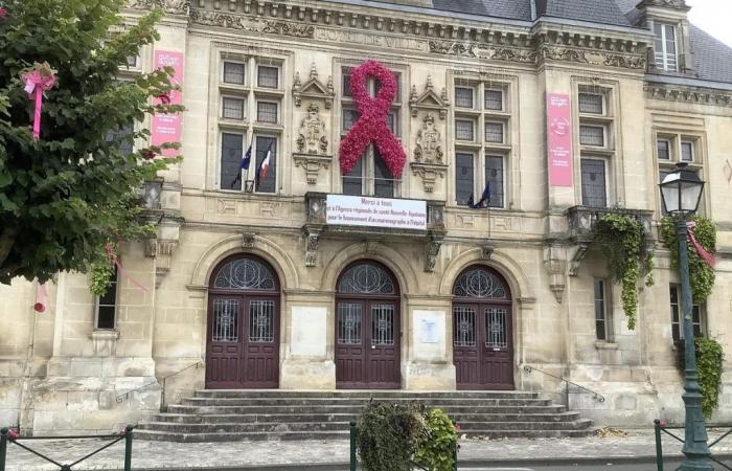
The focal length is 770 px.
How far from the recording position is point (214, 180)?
17641mm

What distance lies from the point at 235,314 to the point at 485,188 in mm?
6735

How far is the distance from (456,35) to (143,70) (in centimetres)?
766

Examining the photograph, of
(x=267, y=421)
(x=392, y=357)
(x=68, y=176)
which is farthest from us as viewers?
(x=392, y=357)

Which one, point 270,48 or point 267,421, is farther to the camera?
point 270,48

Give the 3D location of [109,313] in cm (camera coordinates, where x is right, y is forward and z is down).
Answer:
(-547, 1647, 166)

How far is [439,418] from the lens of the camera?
8.59 m

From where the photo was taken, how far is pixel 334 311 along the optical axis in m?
17.8

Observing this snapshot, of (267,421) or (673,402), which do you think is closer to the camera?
(267,421)

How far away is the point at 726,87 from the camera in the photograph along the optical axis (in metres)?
21.5

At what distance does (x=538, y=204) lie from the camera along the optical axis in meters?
19.3

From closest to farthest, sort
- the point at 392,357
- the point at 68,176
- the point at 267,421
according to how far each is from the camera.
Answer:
the point at 68,176, the point at 267,421, the point at 392,357

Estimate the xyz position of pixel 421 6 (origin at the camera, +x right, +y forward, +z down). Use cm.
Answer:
(141, 1953, -577)

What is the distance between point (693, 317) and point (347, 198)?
10.0 meters

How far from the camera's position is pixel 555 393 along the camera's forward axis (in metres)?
18.2

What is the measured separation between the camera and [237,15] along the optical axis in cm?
1811

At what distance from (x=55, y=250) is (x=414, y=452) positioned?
167 inches

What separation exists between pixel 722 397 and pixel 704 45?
1033 cm

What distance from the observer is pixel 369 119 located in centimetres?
1841

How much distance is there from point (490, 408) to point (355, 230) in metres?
4.91

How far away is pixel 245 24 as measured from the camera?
18.2 m

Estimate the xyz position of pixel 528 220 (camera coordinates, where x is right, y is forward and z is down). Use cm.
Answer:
(405, 1923, -38)

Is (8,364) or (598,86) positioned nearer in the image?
(8,364)
